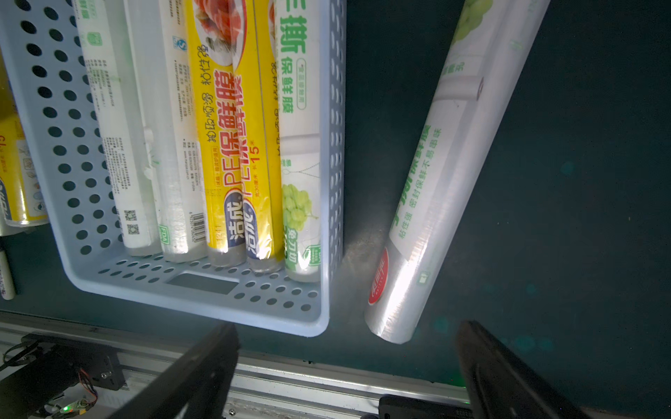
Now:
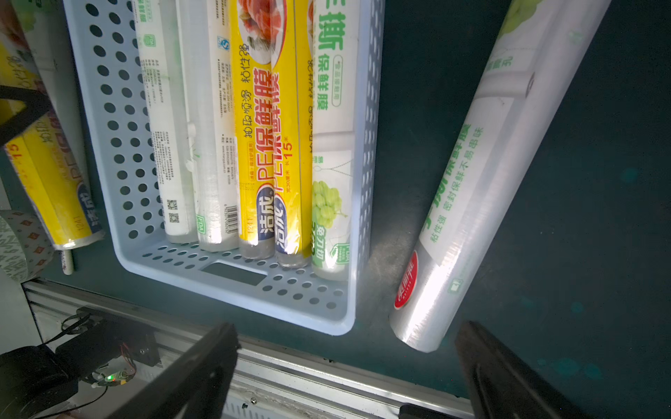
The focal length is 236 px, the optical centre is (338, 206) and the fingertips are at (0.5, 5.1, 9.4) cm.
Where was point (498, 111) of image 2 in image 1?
[454, 113]
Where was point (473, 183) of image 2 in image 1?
[434, 181]
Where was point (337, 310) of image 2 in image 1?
[311, 312]
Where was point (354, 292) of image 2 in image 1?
[327, 292]
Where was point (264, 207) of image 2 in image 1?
[233, 213]
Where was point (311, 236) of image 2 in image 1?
[283, 239]
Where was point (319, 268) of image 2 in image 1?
[292, 271]
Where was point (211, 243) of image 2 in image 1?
[177, 253]
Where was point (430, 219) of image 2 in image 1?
[398, 217]
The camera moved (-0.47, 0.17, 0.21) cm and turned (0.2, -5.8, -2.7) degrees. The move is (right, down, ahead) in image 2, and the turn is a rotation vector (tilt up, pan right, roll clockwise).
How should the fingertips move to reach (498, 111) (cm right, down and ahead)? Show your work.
In image 1: (454, 113)
Lens distortion: small
Corrected for the turn = (454, 113) rotated by (-0.2, 5.8, 2.7) degrees = (490, 115)
Parallax in x = 490 - 498 = -8 px, too small to triangulate
Depth: about 14.6 cm
Right of the camera: about 9.9 cm
Down from the camera: about -5.5 cm
From the fingertips = (right, down, depth) - fingertips = (9.9, -5.5, 14.6) - (0.5, 5.1, 9.4) = (9.4, -10.6, 5.2) cm
Between the fingers? no
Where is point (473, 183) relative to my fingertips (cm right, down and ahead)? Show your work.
In image 1: (434, 181)
Lens distortion: small
Corrected for the turn = (434, 181) rotated by (-0.2, 5.8, 2.7) degrees = (464, 186)
Parallax in x = 464 - 473 = -9 px, too small to triangulate
Depth: about 15.9 cm
Right of the camera: about 9.0 cm
Down from the camera: about -1.4 cm
From the fingertips = (right, down, depth) - fingertips = (9.0, -1.4, 15.9) - (0.5, 5.1, 9.4) = (8.5, -6.5, 6.5) cm
Between the fingers? no
